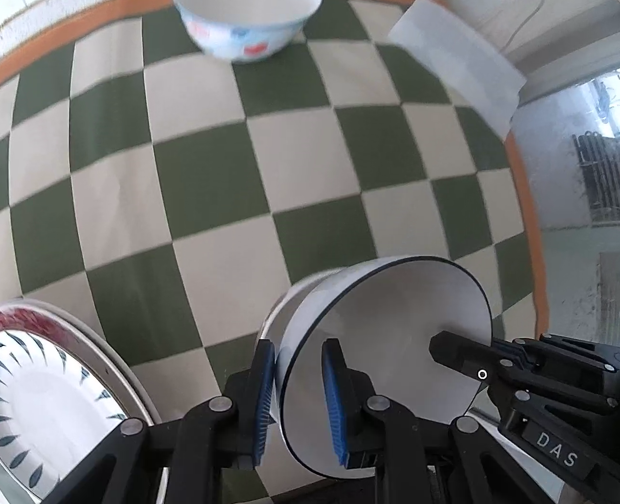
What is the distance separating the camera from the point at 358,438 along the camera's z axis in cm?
6.6

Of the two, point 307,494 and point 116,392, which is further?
point 307,494

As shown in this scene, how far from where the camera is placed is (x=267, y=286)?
0.697ft

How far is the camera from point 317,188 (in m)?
0.23

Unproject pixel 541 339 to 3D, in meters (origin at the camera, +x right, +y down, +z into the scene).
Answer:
(0.141, 0.049, 0.131)

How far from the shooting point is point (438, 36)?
0.27 m

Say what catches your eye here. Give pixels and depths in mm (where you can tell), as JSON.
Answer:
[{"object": "red-patterned plate", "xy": [23, 319]}, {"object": "white paper towel", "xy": [462, 60], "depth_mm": 274}]

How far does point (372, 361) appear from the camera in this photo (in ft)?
0.51

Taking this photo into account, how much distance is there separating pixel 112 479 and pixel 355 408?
0.217ft

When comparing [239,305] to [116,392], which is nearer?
[116,392]

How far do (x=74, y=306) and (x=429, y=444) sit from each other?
239mm

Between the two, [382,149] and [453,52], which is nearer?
[382,149]

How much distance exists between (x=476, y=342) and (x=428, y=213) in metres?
0.15

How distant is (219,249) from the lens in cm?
20.4

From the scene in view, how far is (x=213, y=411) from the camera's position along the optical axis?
68 mm

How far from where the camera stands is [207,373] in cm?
19.7

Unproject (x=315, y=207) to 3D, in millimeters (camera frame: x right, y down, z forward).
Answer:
(4, -34, 225)

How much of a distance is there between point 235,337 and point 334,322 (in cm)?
9.1
